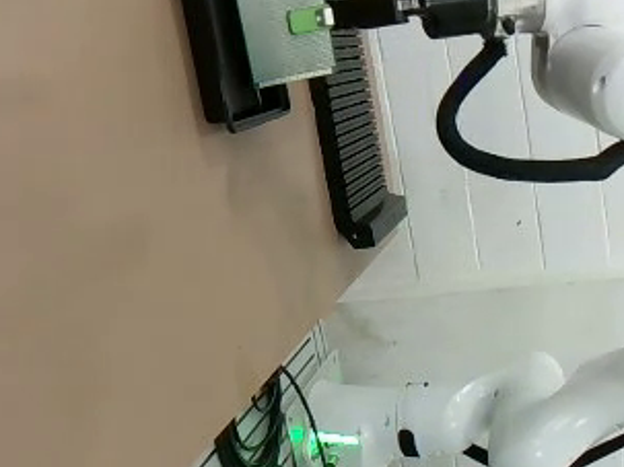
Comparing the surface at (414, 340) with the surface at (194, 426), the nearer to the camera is the surface at (194, 426).
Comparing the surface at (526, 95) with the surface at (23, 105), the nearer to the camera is the surface at (23, 105).
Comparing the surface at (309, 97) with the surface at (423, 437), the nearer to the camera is the surface at (309, 97).
